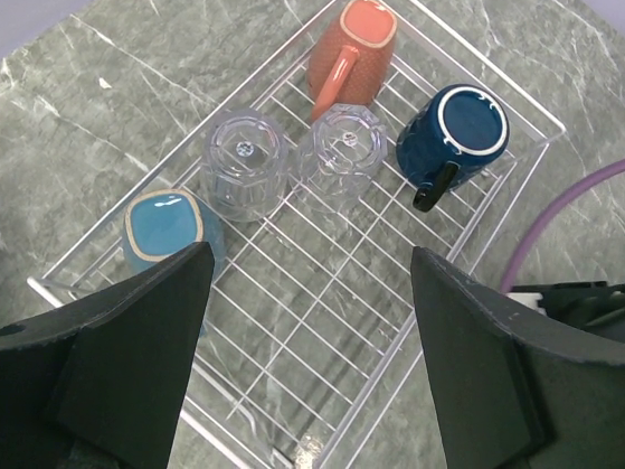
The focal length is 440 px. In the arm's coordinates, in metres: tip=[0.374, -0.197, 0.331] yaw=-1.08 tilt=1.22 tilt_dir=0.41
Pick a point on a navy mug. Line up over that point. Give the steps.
Navy mug: pixel (457, 133)
Going straight down, the gripper lands at: (263, 320)
Offset right in the picture ~ 0.161 m
Offset up in the picture ~ 0.159 m
Picture right, in the arm's axes = (cos(yaw), sin(yaw)) = (cos(-1.08), sin(-1.08)) = (0.471, -0.882)
Picture up, in the arm's axes = (-sin(yaw), cos(yaw)) = (0.882, 0.471)
Move = offset right * picture right + offset up * picture up = 0.161 * (0.471, -0.882) + 0.159 * (0.882, 0.471) = (0.216, -0.067) m
Goal = tip + move = (0.374, -0.197) + (0.216, -0.067) = (0.590, -0.264) m
Distance to move = sqrt(0.216**2 + (-0.067)**2) = 0.226 m
Lined up to begin with (within 0.02 m)? 0.226 >= 0.02, so no
